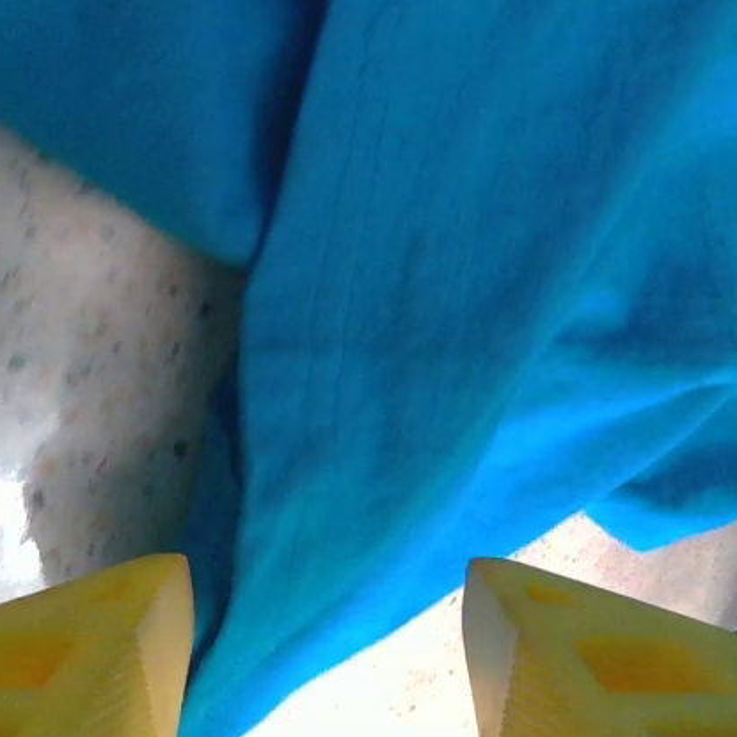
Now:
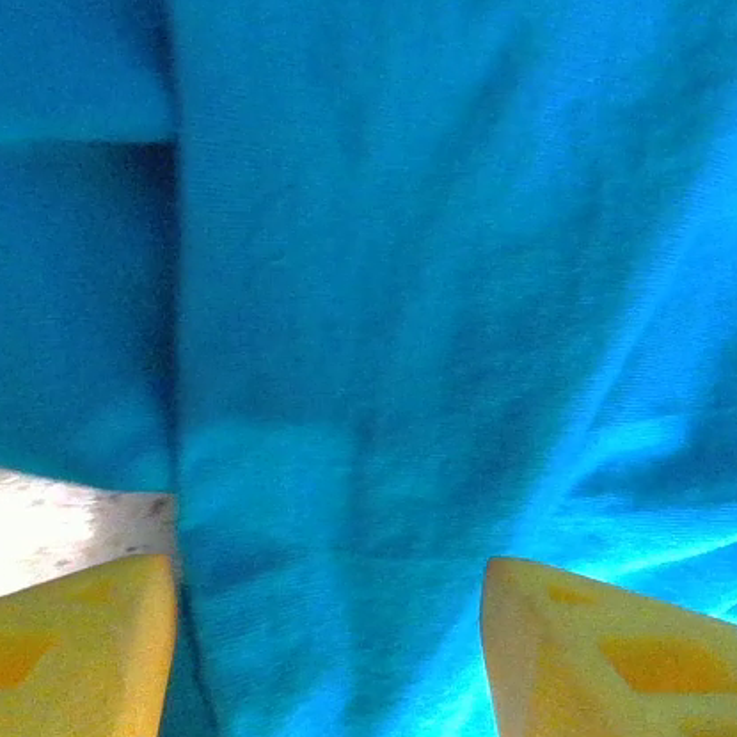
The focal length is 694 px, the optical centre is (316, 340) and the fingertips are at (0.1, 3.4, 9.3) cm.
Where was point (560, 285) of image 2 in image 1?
[574, 143]
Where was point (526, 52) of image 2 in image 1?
out of view
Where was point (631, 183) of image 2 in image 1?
[633, 72]
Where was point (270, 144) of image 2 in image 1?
out of view
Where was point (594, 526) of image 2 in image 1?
[562, 375]
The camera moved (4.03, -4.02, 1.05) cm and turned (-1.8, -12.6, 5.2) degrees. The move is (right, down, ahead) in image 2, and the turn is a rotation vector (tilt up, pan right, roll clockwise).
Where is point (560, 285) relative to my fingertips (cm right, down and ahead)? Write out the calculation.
In image 1: (574, 143)
Lens distortion: small
Corrected for the turn = (574, 143) rotated by (1.8, 12.6, -5.2) degrees = (747, 62)
Parallax in y = 62 - 285 = -223 px
Pixels from centre = 62 - 340 = -278 px
Depth = (focal length * move down - pixels from centre * move ahead) / parallax = (694 * (-4.02) - (-278) * 1.05) / (-223) = (-2789.88 - (-291.9)) / (-223) = -2497.98 / (-223) = 11.2 cm
Right of the camera = (x - centre x) * depth / focal length = (560 - 316) * 11.2 / 694 = 3.9 cm
Down from the camera = (y - centre y) * depth / focal length = (285 - 340) * 11.2 / 694 = -0.9 cm
From the fingertips = (right, down, depth) - fingertips = (3.9, -0.9, 11.2) - (0.1, 3.4, 9.3) = (3.8, -4.3, 1.9) cm
Would the fingertips close on that exact spot? no
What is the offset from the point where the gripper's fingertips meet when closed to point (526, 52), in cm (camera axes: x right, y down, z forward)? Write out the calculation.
In image 1: out of view, so can't triangulate
Depth by eye: about 10.6 cm
Right of the camera = (x - centre x) * depth / focal length = (526 - 316) * 10.6 / 694 = 3.2 cm
Down from the camera = (y - centre y) * depth / focal length = (52 - 340) * 10.6 / 694 = -4.4 cm
From the fingertips = (right, down, depth) - fingertips = (3.2, -4.4, 10.6) - (0.1, 3.4, 9.3) = (3.1, -7.8, 1.3) cm
Would the fingertips close on that exact spot? no
